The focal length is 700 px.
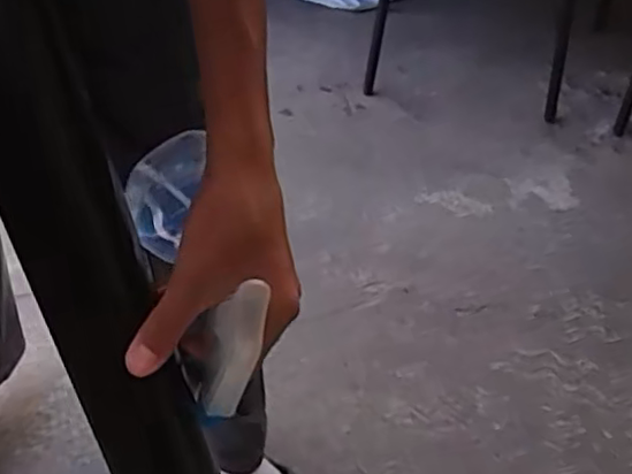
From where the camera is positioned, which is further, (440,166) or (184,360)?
(440,166)

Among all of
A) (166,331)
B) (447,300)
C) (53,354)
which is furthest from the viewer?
(447,300)

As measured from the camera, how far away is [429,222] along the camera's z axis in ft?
4.569

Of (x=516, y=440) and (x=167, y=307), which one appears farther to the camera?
(x=516, y=440)

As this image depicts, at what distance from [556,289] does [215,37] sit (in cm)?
99.4

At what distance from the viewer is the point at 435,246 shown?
52.92 inches

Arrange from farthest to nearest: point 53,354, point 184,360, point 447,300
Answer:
point 447,300
point 53,354
point 184,360

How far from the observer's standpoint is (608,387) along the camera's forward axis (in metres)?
1.085

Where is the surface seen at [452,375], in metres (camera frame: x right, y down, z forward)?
(0.205, 0.206, 1.097)

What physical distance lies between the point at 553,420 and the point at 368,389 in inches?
10.34

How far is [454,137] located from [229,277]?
1.271 metres

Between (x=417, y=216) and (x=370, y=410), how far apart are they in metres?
0.473

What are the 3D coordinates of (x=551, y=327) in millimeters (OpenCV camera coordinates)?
(383, 144, 1189)

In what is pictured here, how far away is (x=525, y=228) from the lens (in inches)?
54.00

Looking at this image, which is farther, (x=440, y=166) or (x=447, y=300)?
(x=440, y=166)

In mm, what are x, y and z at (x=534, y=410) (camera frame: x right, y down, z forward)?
(315, 248, 1064)

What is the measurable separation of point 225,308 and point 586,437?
2.623 ft

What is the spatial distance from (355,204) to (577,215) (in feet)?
1.405

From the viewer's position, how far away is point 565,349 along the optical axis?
1154mm

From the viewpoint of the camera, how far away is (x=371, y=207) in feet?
4.747

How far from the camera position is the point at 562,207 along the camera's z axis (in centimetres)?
141.7

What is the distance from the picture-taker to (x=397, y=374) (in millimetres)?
1104

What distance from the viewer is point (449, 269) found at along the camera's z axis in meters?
1.306
